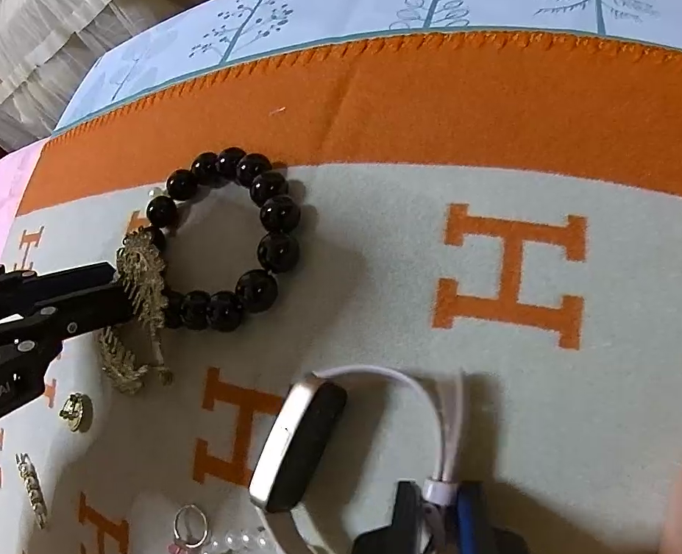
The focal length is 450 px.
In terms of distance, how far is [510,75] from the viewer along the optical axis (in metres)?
0.161

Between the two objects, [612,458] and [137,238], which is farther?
[137,238]

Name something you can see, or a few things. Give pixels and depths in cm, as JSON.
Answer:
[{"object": "smartwatch", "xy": [299, 448], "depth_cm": 12.7}]

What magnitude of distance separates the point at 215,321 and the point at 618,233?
0.468 feet

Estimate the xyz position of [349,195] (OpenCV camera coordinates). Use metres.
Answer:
(0.002, -0.031, 0.169)

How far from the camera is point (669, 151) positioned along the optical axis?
124mm

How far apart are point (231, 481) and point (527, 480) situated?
0.104m

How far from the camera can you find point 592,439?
0.105 metres

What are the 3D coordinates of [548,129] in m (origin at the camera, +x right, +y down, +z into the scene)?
(0.071, -0.057, 0.145)

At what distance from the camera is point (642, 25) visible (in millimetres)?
149

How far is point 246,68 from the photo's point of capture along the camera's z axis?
23.5 centimetres

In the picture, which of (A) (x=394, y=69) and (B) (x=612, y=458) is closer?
(B) (x=612, y=458)

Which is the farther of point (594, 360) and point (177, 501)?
point (177, 501)

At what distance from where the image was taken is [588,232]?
0.414ft

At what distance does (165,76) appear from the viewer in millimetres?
283

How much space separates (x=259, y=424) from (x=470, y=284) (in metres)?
0.087

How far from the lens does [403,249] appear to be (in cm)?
15.1

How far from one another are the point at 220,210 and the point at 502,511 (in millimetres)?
164
